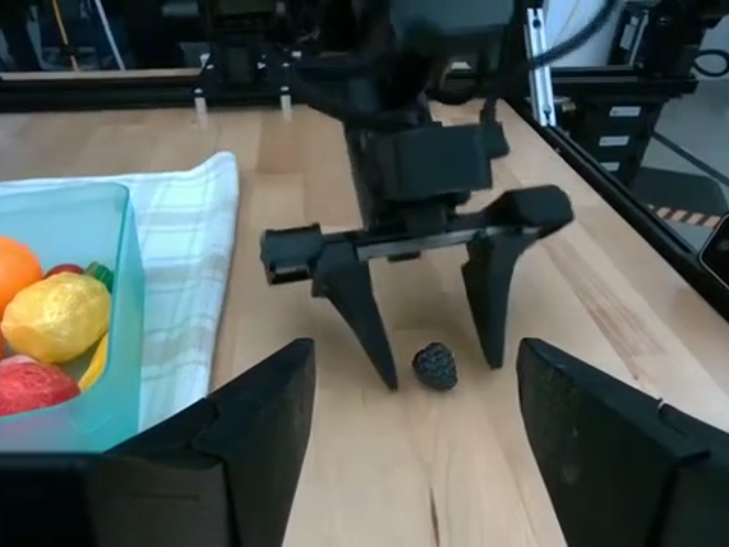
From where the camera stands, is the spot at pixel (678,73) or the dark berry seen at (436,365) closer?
The dark berry seen at (436,365)
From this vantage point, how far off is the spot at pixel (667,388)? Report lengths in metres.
Approximately 0.28 metres
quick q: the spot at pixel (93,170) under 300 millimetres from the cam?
No
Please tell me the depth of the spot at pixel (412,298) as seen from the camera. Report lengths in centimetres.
Approximately 34 centimetres
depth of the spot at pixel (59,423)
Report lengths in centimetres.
Approximately 19 centimetres
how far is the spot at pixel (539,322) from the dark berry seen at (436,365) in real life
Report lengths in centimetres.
Approximately 9 centimetres
